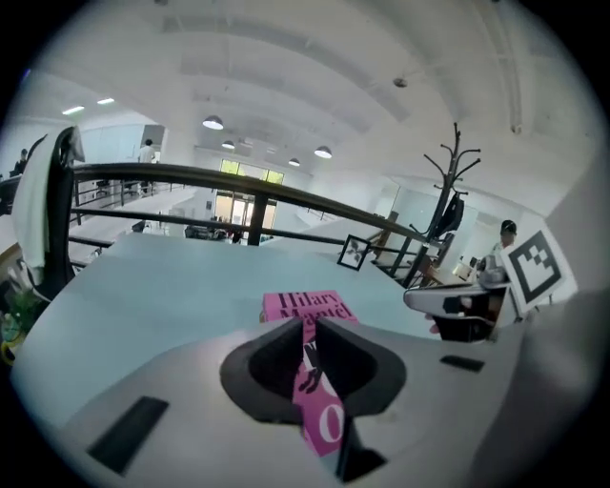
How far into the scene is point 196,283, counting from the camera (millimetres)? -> 306
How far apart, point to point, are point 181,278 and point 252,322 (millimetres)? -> 226
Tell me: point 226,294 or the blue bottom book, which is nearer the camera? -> Not visible.
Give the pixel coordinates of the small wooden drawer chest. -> Not in view.
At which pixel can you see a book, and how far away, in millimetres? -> 307,308, 249 millimetres
